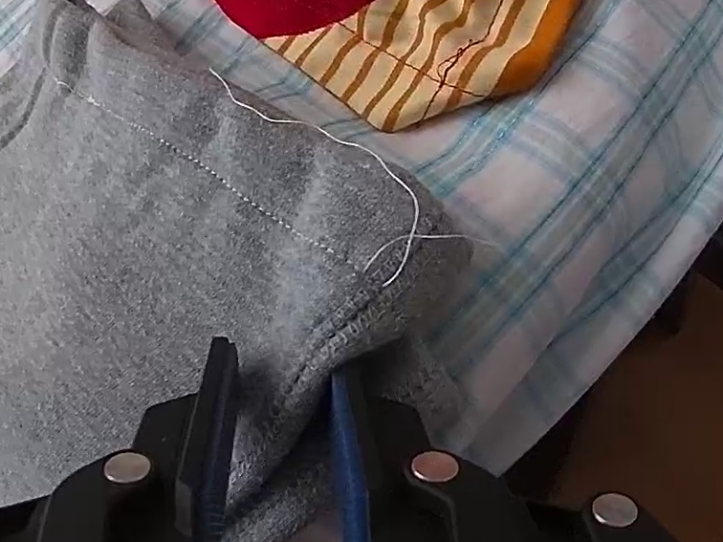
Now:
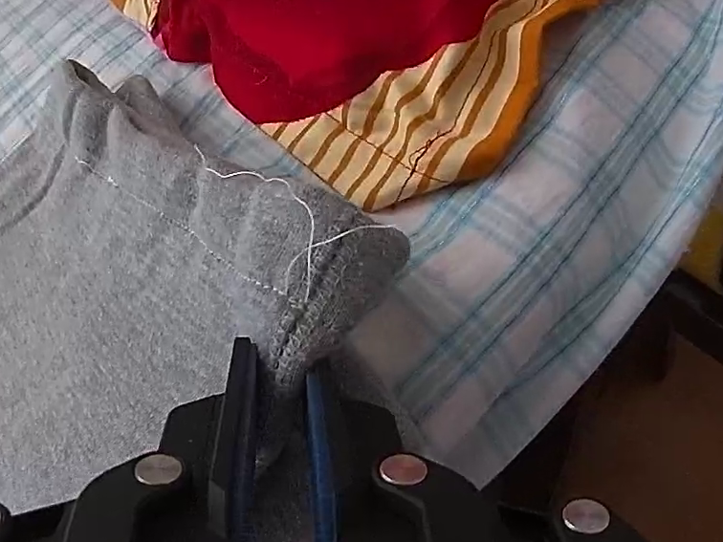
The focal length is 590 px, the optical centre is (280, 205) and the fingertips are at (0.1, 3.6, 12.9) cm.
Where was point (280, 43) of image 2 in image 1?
out of view
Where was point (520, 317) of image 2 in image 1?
[571, 254]
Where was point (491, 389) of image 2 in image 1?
[538, 339]
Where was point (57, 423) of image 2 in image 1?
[38, 375]
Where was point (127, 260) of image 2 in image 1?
[114, 189]
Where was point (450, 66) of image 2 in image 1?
out of view
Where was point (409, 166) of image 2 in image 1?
[437, 78]
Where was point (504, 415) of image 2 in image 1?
[548, 370]
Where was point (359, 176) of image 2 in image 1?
[378, 91]
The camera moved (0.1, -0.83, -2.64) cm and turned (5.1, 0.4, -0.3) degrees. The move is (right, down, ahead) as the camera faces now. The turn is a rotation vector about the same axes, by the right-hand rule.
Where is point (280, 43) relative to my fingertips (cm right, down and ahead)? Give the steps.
Match in image 1: out of view, so can't triangulate
Depth by eye: about 22.5 cm
Right of the camera = (x - centre x) * depth / focal length = (280 - 280) * 22.5 / 590 = 0.0 cm
Down from the camera = (y - centre y) * depth / focal length = (43 - 205) * 22.5 / 590 = -6.2 cm
Offset = (right, down, depth) - fingertips = (0.0, -6.2, 22.5) - (0.1, 3.6, 12.9) = (-0.1, -9.8, 9.6) cm
Between the fingers? no
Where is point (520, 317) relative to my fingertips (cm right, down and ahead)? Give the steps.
Match in image 1: (571, 254)
Lens distortion: too large to triangulate
Depth by eye: about 15.1 cm
Right of the camera: about 6.6 cm
Down from the camera: about 3.1 cm
Offset = (right, down, depth) - fingertips = (6.6, 3.1, 15.1) - (0.1, 3.6, 12.9) = (6.5, -0.5, 2.2) cm
Between the fingers? no
